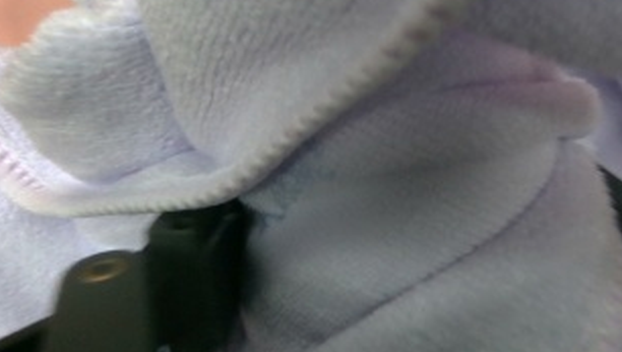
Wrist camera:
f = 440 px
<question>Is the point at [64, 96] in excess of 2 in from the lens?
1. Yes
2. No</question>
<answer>1</answer>
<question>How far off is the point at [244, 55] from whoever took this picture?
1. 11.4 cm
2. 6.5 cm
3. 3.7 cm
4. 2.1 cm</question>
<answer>2</answer>
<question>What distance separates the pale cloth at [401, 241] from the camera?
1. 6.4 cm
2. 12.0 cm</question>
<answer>1</answer>
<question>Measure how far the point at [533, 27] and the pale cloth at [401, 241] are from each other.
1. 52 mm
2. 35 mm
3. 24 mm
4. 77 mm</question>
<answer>2</answer>
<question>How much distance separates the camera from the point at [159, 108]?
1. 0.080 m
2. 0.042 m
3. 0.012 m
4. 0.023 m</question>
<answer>1</answer>
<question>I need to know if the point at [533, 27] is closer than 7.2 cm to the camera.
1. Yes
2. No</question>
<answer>1</answer>
